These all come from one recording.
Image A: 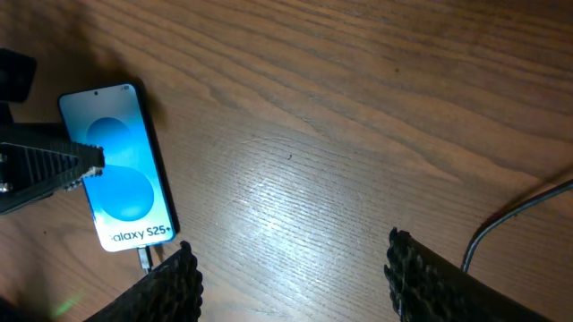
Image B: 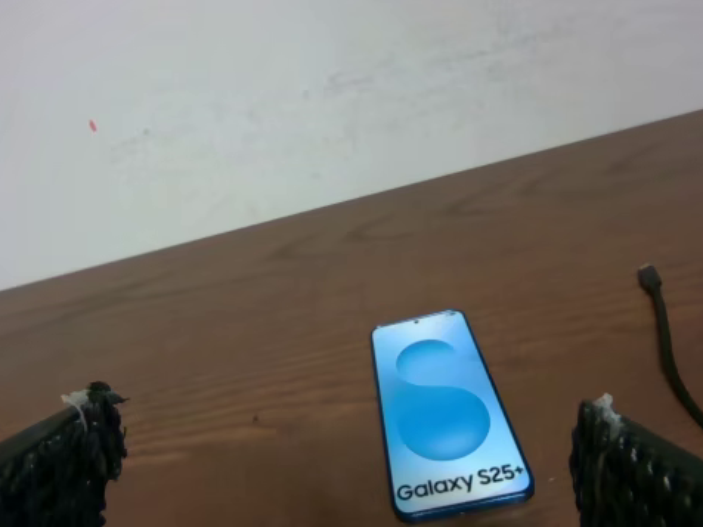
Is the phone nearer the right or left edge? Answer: right
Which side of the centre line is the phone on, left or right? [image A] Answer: left
